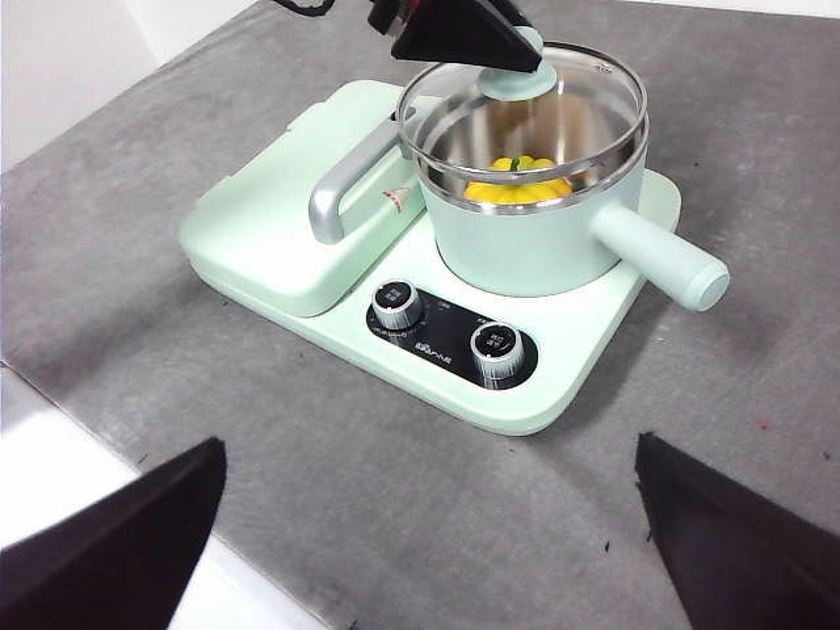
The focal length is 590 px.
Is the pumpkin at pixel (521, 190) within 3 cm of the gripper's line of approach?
nope
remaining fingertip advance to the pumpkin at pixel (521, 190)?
Roughly 26.0 cm.
